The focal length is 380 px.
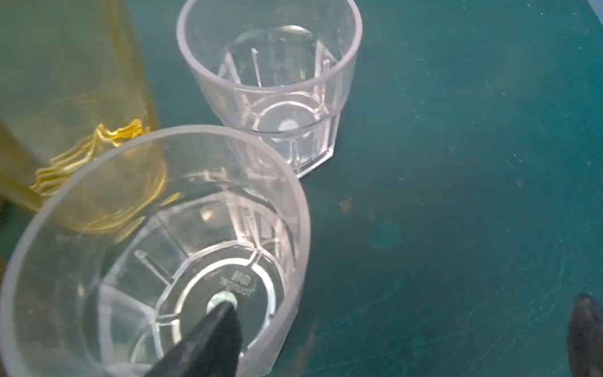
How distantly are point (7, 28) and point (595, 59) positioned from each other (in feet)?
1.211

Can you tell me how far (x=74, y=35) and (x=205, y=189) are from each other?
0.071m

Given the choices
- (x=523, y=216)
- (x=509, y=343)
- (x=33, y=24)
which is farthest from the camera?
(x=523, y=216)

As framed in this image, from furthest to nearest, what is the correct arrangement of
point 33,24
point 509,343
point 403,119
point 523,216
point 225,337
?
point 403,119 > point 523,216 > point 509,343 > point 33,24 > point 225,337

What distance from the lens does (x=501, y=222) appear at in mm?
220

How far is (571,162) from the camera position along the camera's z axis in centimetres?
23.3

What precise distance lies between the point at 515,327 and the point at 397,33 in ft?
0.702

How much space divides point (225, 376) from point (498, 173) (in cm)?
19.8

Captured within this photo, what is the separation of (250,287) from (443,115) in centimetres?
15.9

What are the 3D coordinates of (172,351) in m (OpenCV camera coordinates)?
(-0.023, 0.028, 0.090)

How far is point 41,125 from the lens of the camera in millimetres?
163

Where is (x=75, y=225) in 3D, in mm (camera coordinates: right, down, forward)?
(-69, 8, 150)

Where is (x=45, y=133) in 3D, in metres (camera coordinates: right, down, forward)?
(-0.091, -0.022, 0.167)

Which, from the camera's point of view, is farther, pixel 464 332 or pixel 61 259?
pixel 464 332

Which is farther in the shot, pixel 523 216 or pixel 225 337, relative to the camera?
pixel 523 216

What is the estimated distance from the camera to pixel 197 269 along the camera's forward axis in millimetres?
220

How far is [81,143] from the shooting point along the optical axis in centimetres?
18.1

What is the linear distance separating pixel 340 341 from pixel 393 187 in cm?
8.3

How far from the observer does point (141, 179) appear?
0.533 ft

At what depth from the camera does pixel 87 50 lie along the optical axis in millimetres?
148

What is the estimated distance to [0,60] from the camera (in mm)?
133

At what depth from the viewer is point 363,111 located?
0.262 meters

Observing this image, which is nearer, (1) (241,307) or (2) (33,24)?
(2) (33,24)
